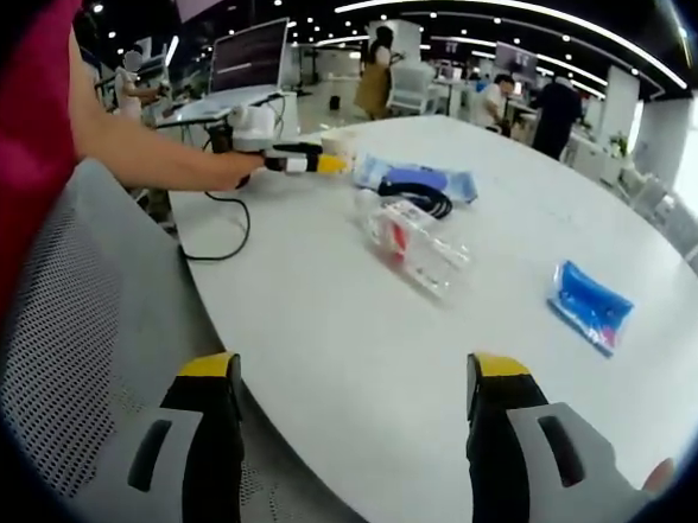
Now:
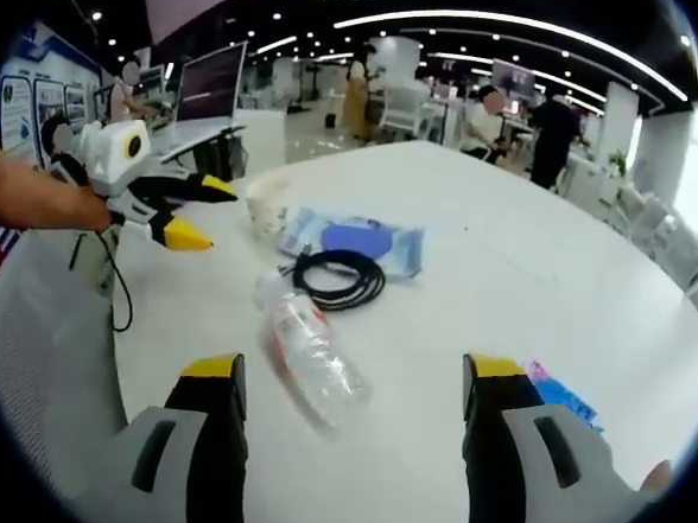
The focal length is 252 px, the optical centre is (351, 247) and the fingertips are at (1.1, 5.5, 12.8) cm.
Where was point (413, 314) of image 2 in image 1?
[476, 229]
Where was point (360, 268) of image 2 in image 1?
[430, 195]
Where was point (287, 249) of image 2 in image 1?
[363, 183]
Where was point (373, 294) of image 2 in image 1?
[447, 210]
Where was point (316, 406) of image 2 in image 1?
[426, 285]
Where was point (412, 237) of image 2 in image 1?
[463, 176]
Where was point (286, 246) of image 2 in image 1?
[361, 181]
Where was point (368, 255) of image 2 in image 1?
[434, 187]
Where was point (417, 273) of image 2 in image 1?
[473, 199]
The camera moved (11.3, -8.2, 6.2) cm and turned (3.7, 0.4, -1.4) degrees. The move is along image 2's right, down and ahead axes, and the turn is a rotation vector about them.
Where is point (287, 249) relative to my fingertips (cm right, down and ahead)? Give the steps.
Match in image 1: (363, 183)
Lens distortion: small
With the camera's turn undone = (363, 183) rotated by (-3.7, -0.4, 1.4) degrees = (362, 200)
Disparity in x = 362 − 287 = 75 px
Pixels from centre = 362 − 351 = 11 px
Depth = (focal length × move right − pixels from centre × move ahead) / disparity = (252 × 11.3 − 11 × 6.2) / 75 = (2847.6 − 68.2) / 75 = 2779.4 / 75 = 37.1 cm
Right of the camera ≈ -9.6 cm
Down from the camera ≈ 0.3 cm
From the fingertips = (right, down, depth) − fingertips = (-9.6, 0.3, 37.1) − (1.1, 5.5, 12.8) = (-10.7, -5.2, 24.3) cm
Between the fingers? no
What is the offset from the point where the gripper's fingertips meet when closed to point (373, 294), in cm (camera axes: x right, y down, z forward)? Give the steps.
Match in image 1: (447, 210)
Lens distortion: too large to triangulate
Depth by eye ≈ 29.0 cm
Right of the camera = (x − centre x) × depth / focal length = (373 − 351) × 29.0 / 252 = 2.5 cm
Down from the camera = (y − centre y) × depth / focal length = (294 − 247) × 29.0 / 252 = 5.4 cm
From the fingertips = (right, down, depth) − fingertips = (2.5, 5.4, 29.0) − (1.1, 5.5, 12.8) = (1.4, -0.1, 16.2) cm
Between the fingers? no
